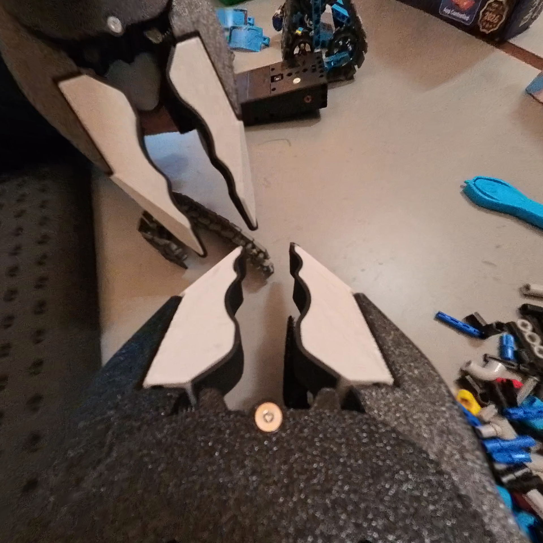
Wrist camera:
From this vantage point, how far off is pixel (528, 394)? It's 12.8 centimetres away.
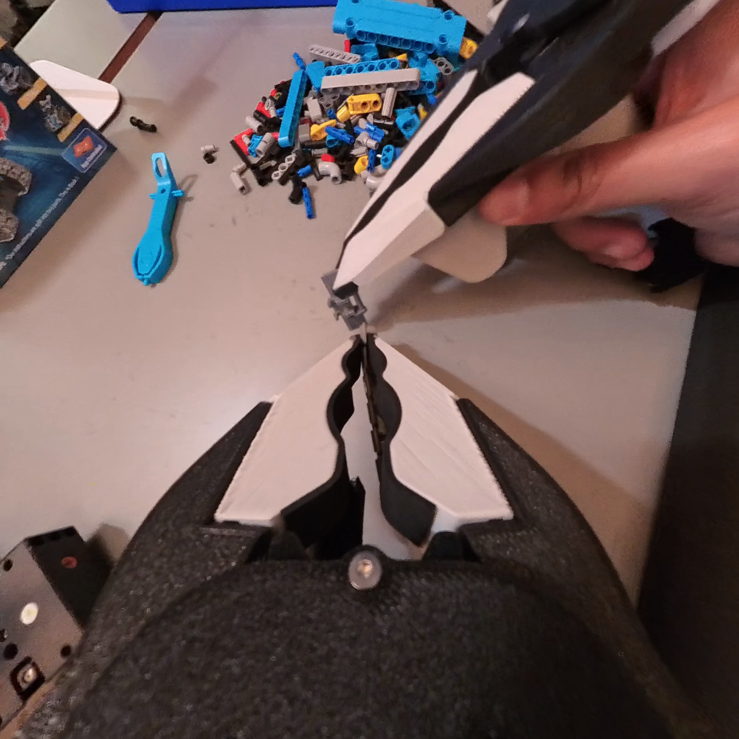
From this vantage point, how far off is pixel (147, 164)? It's 26.0 centimetres away.
